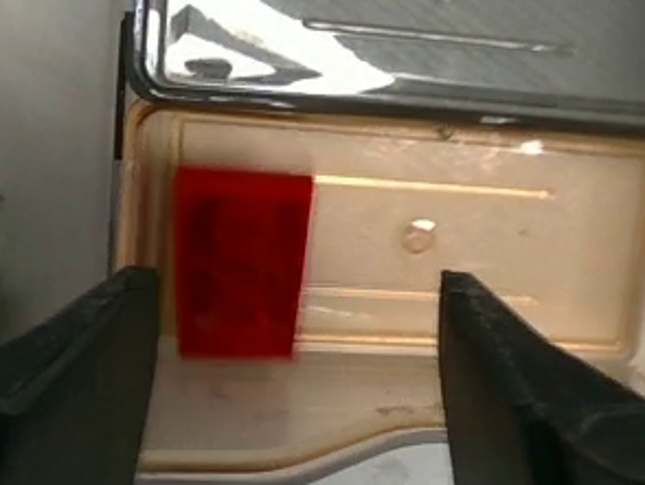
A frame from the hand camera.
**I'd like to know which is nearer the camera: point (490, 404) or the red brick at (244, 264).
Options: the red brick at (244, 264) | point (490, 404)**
point (490, 404)

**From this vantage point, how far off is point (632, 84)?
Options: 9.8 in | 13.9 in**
9.8 in

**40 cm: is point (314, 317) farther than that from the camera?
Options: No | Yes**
No

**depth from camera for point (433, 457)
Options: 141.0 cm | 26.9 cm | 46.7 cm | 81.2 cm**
26.9 cm

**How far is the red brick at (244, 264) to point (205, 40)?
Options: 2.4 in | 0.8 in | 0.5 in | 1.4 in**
2.4 in

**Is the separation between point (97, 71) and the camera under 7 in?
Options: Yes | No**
No

